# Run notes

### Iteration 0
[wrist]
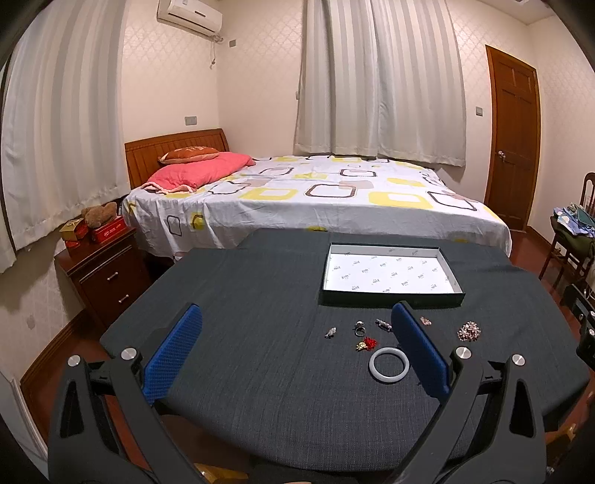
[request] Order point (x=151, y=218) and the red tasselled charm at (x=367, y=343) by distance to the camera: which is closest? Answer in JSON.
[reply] {"answer": "red tasselled charm at (x=367, y=343)"}
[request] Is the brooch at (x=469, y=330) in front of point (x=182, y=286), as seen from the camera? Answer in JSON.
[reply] {"answer": true}
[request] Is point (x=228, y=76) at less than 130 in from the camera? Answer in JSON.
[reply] {"answer": true}
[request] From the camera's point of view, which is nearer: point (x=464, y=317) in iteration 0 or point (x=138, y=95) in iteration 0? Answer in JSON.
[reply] {"answer": "point (x=464, y=317) in iteration 0"}

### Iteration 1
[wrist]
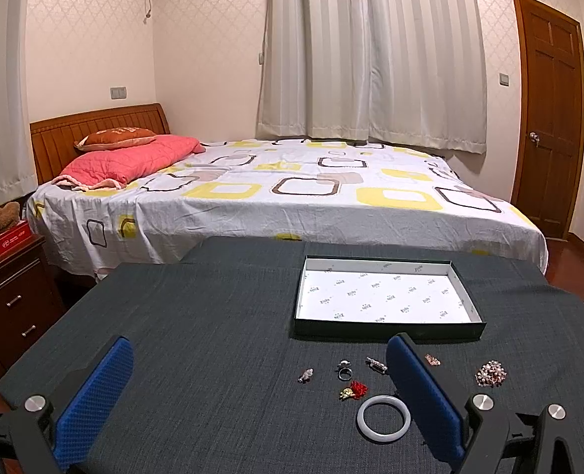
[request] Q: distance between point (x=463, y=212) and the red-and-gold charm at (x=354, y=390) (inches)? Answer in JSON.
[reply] {"answer_in": 25.7}

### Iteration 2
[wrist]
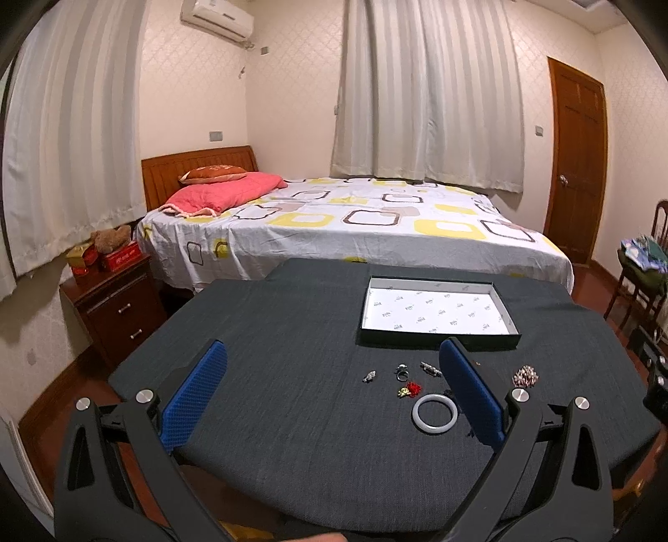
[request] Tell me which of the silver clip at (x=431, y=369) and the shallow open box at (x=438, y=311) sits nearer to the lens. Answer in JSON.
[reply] {"answer": "silver clip"}
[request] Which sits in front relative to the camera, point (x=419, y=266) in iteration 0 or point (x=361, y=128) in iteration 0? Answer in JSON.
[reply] {"answer": "point (x=419, y=266) in iteration 0"}
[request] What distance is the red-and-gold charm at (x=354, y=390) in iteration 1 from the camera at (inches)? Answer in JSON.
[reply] {"answer_in": 14.2}

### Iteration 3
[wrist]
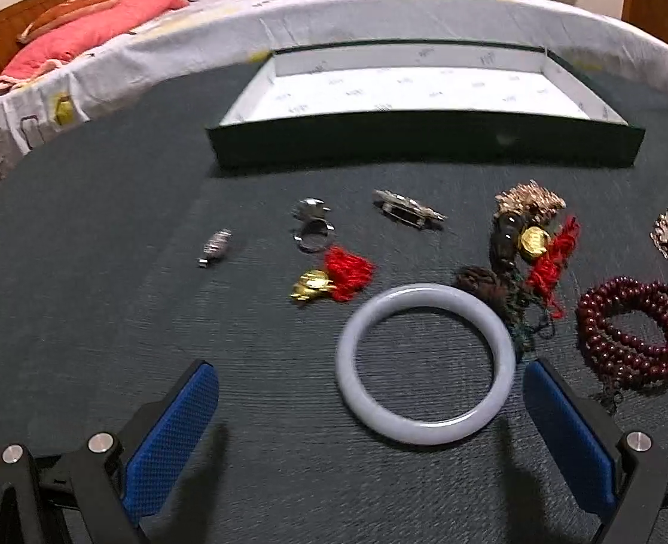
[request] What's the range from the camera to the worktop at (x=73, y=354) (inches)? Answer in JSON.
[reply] {"answer_in": 6.3}
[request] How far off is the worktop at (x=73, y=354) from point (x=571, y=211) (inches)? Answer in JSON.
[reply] {"answer_in": 11.7}
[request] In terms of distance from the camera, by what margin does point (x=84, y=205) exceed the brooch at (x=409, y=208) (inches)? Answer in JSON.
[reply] {"answer_in": 2.8}
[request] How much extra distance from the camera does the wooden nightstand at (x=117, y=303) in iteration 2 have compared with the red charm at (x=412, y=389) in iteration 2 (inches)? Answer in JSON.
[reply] {"answer_in": 18.7}
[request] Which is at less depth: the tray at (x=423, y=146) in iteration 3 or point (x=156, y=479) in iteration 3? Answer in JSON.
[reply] {"answer": "point (x=156, y=479) in iteration 3"}

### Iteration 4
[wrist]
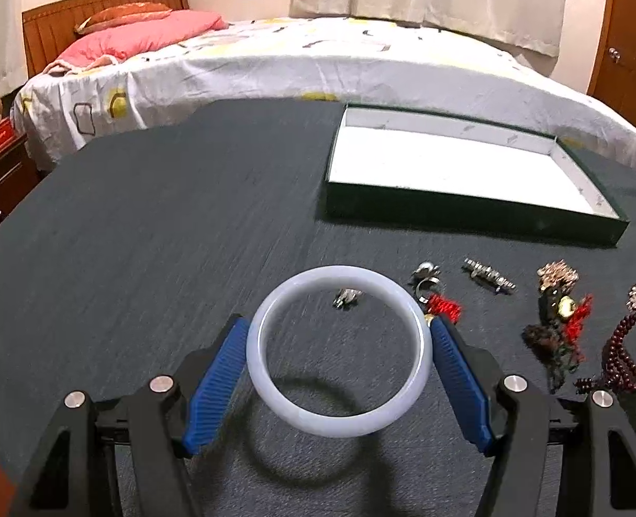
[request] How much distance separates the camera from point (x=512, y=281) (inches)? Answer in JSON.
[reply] {"answer_in": 8.6}
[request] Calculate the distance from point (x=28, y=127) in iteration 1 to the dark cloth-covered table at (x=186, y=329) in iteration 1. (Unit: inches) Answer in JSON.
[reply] {"answer_in": 51.6}
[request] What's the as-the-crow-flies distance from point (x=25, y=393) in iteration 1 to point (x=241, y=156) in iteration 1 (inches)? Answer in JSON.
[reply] {"answer_in": 59.0}
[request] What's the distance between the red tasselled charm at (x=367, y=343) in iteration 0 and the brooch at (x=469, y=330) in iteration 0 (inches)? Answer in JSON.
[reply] {"answer_in": 8.7}
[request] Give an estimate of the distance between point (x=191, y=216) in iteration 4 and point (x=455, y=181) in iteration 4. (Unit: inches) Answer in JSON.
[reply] {"answer_in": 10.6}
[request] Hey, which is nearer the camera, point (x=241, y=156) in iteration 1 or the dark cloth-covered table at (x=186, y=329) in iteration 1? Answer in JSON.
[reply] {"answer": "dark cloth-covered table at (x=186, y=329) in iteration 1"}
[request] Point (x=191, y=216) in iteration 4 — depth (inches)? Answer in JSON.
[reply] {"answer_in": 11.0}
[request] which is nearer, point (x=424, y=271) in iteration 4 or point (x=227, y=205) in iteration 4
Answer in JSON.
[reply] {"answer": "point (x=424, y=271) in iteration 4"}
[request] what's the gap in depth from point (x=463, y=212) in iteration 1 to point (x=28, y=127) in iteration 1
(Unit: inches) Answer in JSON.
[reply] {"answer_in": 6.4}
